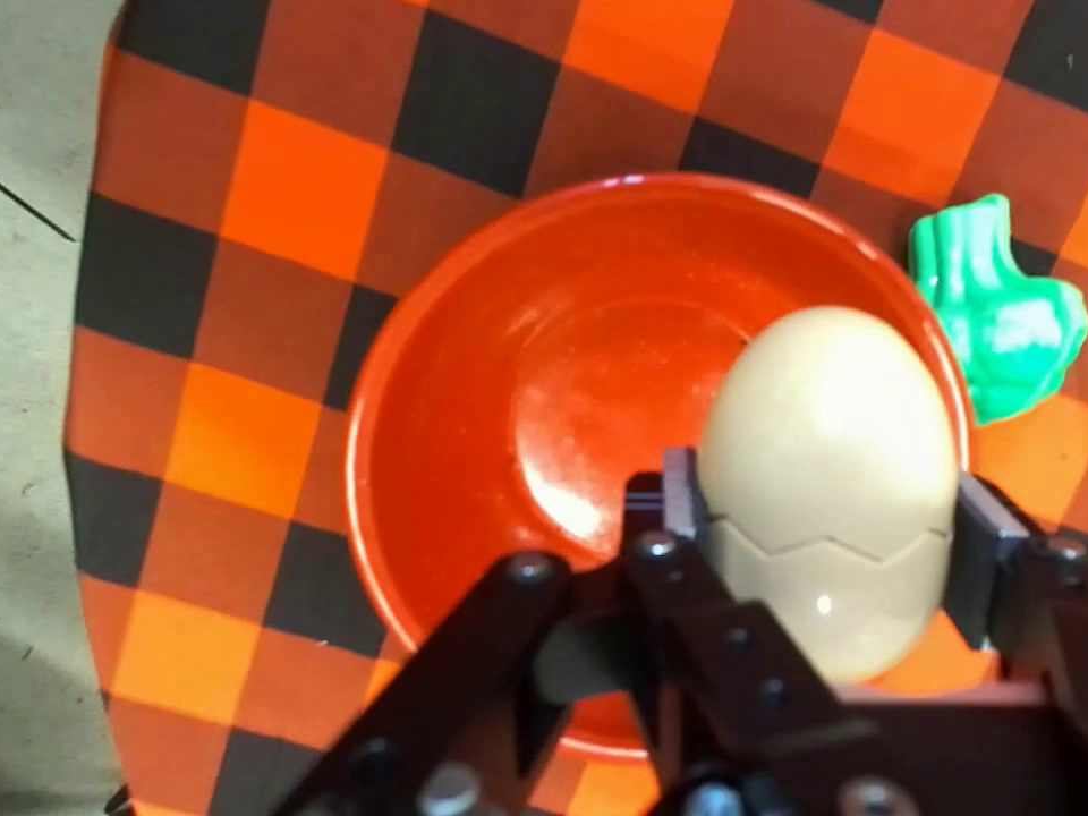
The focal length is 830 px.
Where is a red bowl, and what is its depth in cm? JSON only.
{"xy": [549, 360], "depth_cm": 25.1}
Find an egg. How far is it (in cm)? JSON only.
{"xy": [825, 451], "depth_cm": 13.1}
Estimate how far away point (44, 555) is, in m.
1.03
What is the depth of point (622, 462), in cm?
26.0
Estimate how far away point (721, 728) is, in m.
0.09
